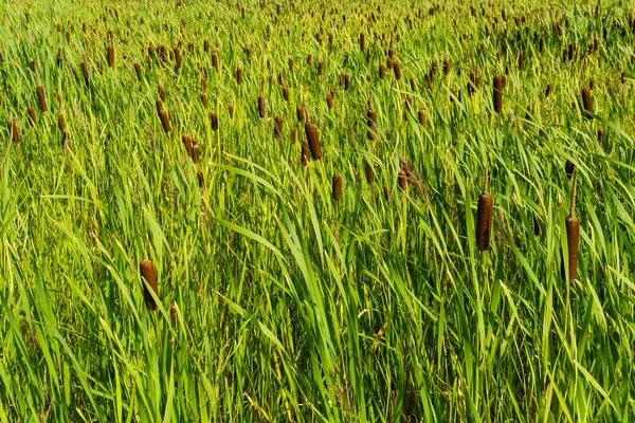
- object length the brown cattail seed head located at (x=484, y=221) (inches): 5.9
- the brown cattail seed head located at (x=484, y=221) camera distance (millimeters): 3009
